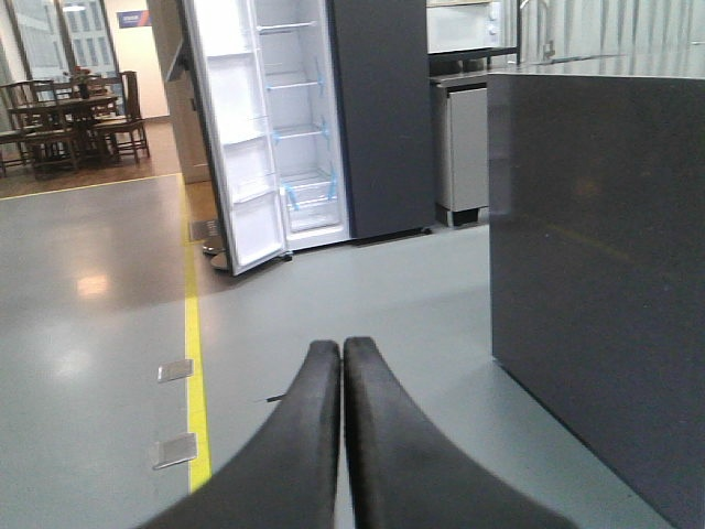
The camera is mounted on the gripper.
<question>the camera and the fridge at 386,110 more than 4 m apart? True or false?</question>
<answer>False.</answer>
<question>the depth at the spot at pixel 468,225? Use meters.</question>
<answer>~3.008 m.</answer>
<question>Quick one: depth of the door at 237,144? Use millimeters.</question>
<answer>~2423 mm.</answer>
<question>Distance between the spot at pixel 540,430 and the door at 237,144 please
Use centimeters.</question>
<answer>~166.8 cm.</answer>
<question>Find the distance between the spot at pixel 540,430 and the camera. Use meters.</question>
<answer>~1.433 m.</answer>
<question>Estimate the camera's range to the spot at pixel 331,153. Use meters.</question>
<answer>~2.856 m.</answer>
